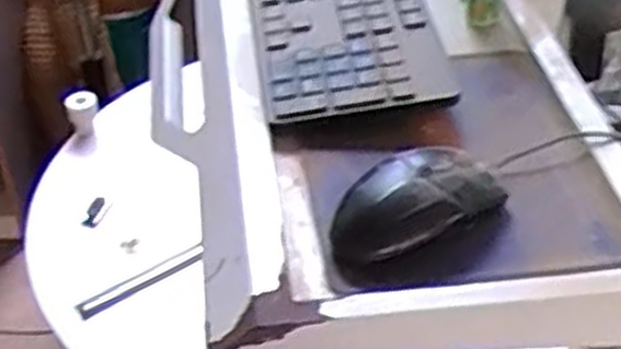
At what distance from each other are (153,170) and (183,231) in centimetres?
10.1

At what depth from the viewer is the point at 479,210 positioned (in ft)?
1.67

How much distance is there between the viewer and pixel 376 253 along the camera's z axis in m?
0.48

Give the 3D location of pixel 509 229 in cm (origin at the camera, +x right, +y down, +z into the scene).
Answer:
(11.6, 3.2, 51.3)

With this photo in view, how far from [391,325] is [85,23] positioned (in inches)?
59.73

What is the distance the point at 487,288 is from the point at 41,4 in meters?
1.54

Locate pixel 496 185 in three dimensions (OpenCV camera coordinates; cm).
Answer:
(10.9, 0.6, 52.0)

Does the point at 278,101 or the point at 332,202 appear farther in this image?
the point at 278,101

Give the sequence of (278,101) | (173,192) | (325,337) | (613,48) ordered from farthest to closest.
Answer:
(613,48) > (173,192) > (278,101) > (325,337)

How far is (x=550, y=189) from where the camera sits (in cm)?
53.7

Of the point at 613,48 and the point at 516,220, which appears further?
the point at 613,48

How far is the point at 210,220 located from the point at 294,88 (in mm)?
118

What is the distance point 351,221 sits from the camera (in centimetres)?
49.0

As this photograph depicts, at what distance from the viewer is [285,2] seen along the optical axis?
668 millimetres

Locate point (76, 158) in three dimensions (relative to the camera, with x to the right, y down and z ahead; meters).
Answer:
(-0.300, -0.021, 1.110)

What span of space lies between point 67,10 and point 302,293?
150.5cm

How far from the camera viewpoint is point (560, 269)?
485 mm

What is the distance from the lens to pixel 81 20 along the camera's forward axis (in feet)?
6.04

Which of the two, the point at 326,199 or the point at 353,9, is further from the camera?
the point at 353,9

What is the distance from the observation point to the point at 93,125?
1141 mm

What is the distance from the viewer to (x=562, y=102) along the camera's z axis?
58.9cm

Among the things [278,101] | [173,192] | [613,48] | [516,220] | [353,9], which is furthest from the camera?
[613,48]

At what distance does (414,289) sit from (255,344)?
89mm
